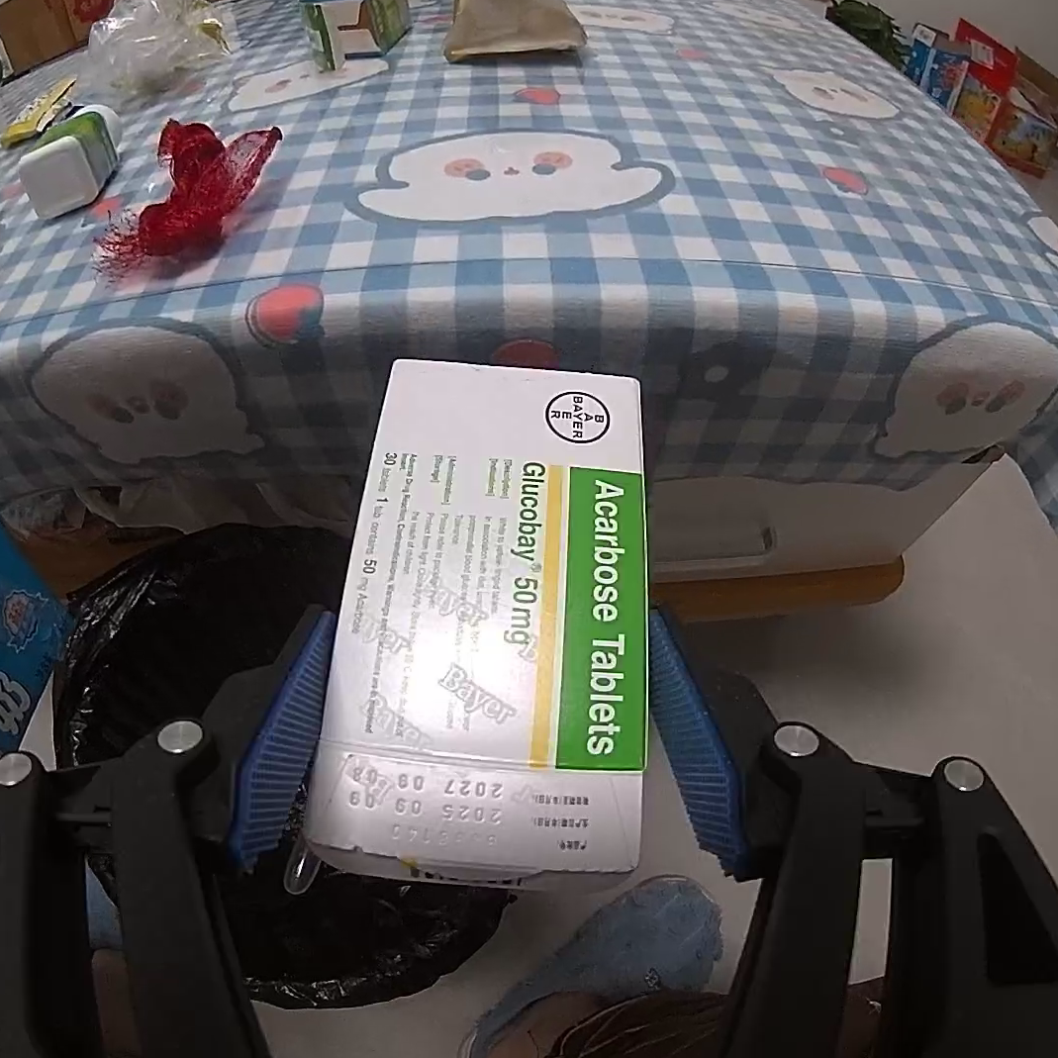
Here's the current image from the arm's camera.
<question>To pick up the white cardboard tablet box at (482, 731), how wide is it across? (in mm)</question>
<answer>58 millimeters</answer>
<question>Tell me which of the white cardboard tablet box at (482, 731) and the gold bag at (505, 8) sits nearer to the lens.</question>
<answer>the white cardboard tablet box</answer>
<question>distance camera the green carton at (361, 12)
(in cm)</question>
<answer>29.1 centimeters</answer>
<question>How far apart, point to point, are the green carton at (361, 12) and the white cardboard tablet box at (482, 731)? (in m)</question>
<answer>0.385 meters</answer>
